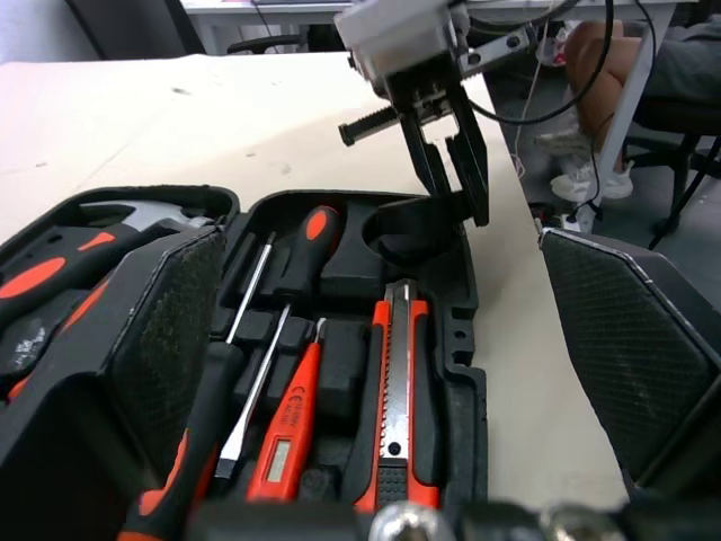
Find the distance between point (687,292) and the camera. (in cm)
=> ~6.4cm
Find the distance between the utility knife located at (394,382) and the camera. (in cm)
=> ~19.4cm
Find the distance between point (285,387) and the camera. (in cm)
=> ~19.9cm
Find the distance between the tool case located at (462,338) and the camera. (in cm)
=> ~20.1cm
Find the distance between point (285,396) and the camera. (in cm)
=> ~19.2cm
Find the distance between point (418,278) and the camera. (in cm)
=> ~24.2cm
